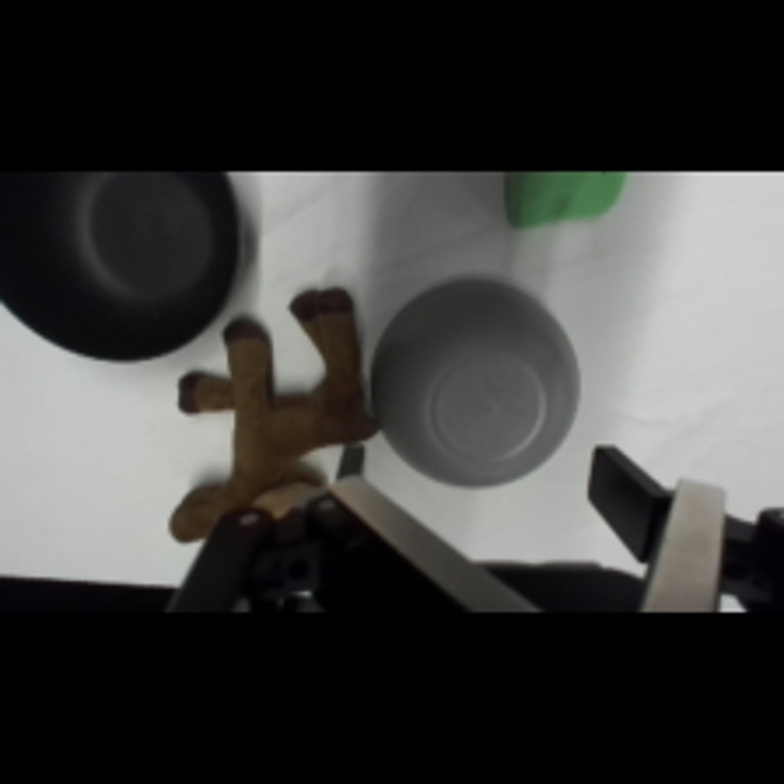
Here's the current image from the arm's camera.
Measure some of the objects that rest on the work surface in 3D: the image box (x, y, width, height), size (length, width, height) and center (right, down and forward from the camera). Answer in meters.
1. gray bowl: [371, 280, 210, 206]; [0.154, 0.150, 0.062]; [0.063, -0.007, 0.334] m
2. brown stuffed animal: [172, 290, 206, 252]; [0.194, 0.146, 0.052]; [-0.103, 0.018, 0.342] m

